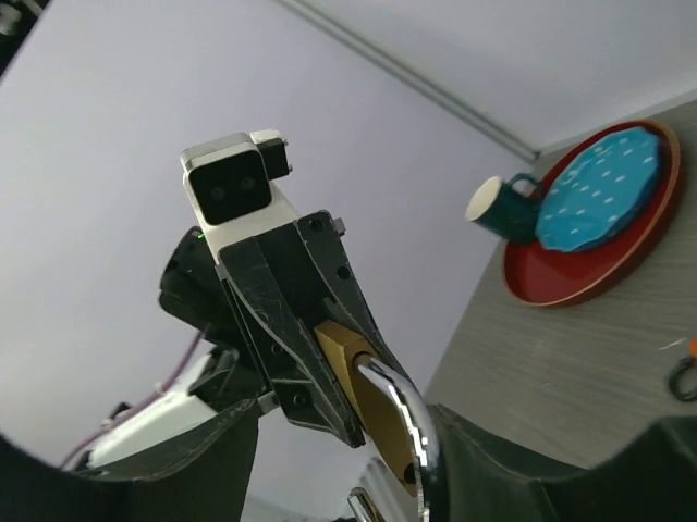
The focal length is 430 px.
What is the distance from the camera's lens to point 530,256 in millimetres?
587

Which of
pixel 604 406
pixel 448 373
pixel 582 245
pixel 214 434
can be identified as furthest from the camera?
pixel 448 373

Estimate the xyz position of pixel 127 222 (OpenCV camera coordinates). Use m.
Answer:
(-0.357, -0.061, 0.680)

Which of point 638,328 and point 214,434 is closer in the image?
point 214,434

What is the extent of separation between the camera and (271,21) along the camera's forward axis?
716 mm

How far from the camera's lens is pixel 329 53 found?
0.744 m

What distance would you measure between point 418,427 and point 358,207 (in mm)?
680

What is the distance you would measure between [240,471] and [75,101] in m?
0.742

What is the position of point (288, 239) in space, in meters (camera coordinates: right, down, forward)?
(-0.029, -0.010, 0.199)

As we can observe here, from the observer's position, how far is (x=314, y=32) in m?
0.733

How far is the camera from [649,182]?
453 millimetres

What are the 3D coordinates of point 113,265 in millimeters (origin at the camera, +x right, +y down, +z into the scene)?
(-379, 9, 679)

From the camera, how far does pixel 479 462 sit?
0.081 meters

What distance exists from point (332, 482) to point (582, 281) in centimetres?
54.0

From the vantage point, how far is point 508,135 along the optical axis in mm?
804

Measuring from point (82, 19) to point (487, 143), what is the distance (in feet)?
2.323

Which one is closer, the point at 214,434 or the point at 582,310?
the point at 214,434

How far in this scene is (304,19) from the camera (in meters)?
0.726

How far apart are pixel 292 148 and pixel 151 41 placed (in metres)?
0.274

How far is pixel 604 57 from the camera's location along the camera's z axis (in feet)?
1.834

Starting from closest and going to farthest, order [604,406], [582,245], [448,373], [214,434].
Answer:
[214,434] < [604,406] < [582,245] < [448,373]

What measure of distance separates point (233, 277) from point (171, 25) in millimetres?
670

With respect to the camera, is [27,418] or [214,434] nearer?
[214,434]
